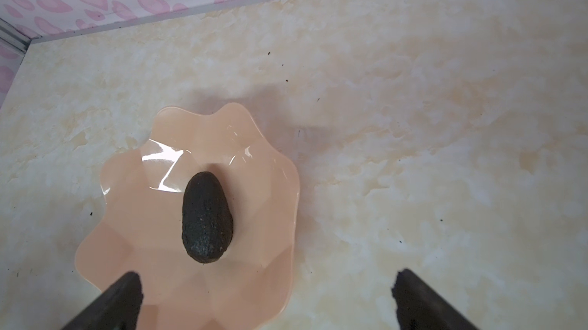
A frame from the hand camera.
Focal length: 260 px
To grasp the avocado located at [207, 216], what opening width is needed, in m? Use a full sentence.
Edge to edge, the avocado located at [207, 216] spans 0.052 m.
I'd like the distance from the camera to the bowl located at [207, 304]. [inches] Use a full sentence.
Relative to the camera, the bowl located at [207, 304] sits at a depth of 10.6 in.
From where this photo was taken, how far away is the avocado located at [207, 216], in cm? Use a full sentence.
The z-distance from the camera to the avocado located at [207, 216] is 26.6 cm.
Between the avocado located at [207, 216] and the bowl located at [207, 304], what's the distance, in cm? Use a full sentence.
A string stretched from the avocado located at [207, 216] to the bowl located at [207, 304] would measure 8.6 cm.
